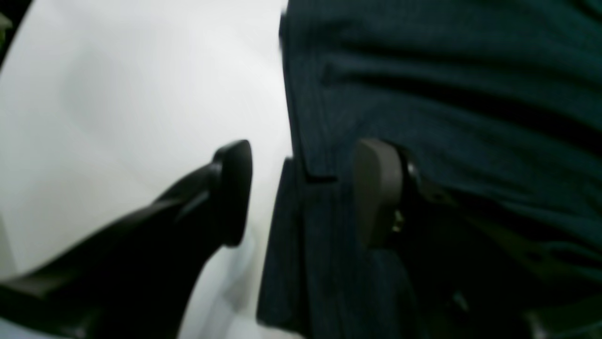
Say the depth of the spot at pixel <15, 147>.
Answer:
About 187 mm
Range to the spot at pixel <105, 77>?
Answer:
About 194 mm
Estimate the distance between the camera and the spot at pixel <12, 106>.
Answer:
About 197 mm
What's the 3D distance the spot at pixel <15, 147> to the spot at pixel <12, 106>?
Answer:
About 38 mm
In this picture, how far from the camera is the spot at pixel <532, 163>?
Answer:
About 151 mm
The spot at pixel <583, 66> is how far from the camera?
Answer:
About 161 mm
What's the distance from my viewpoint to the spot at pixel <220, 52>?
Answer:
About 190 mm
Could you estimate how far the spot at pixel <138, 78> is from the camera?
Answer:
About 191 mm
